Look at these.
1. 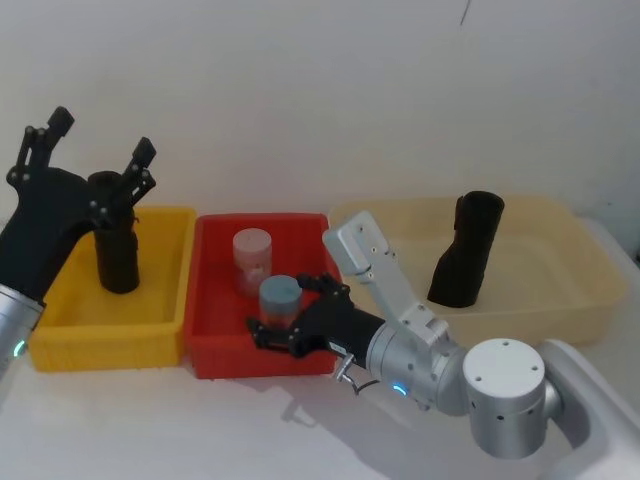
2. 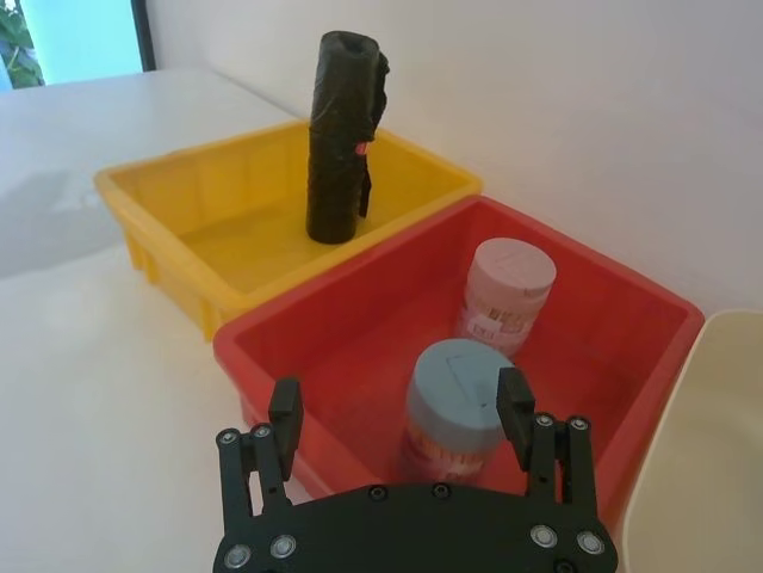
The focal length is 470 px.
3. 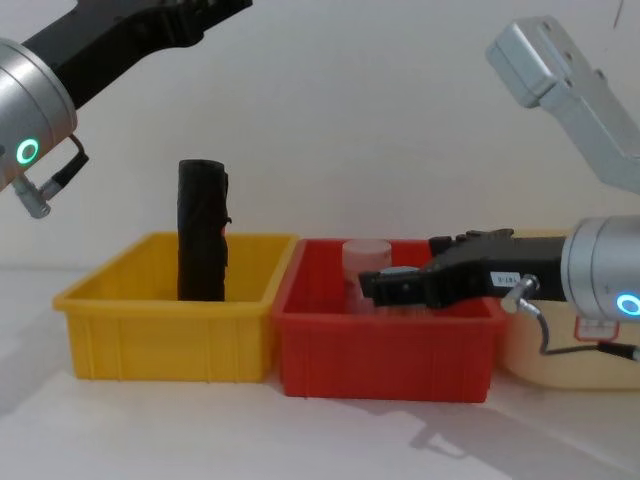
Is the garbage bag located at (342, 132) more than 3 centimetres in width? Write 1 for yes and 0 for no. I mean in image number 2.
1

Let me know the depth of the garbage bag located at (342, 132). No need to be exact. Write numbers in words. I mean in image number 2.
Thirty-four centimetres.

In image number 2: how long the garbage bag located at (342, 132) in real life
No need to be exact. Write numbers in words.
Sixteen centimetres.

